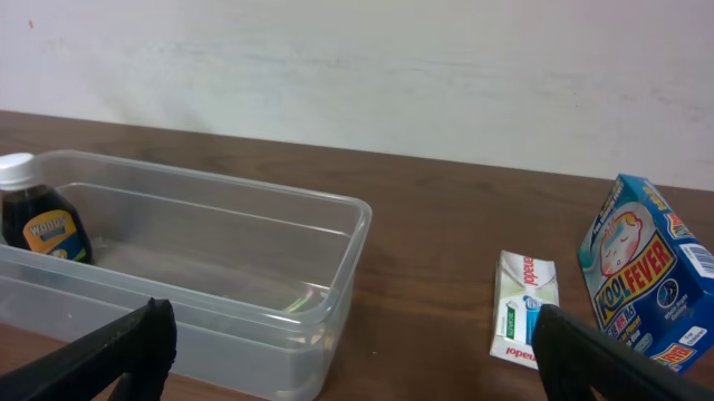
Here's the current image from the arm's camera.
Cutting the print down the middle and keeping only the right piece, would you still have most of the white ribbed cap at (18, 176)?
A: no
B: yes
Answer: A
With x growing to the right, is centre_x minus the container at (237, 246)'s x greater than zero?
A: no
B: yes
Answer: B
